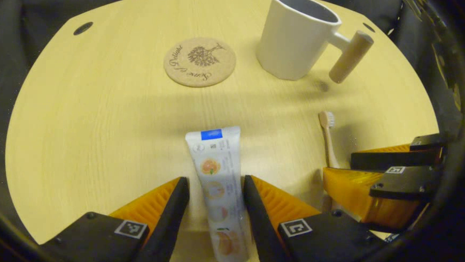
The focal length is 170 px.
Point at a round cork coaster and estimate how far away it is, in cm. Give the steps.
Position in the image: (200, 60)
Opposite edges: (163, 62), (235, 62)
Apparent size = 235 - 163 = 72 px
Actual size ~ 8.9 cm
Distance = focal length * actual size / apparent size = 170 * 8.9 / 72 = 21.0 cm
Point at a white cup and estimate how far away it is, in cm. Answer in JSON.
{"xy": [302, 23], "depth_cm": 11.2}
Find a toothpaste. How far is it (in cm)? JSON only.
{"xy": [214, 143], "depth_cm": 14.1}
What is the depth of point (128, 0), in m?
0.353
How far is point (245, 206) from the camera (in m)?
0.116
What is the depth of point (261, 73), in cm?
19.7
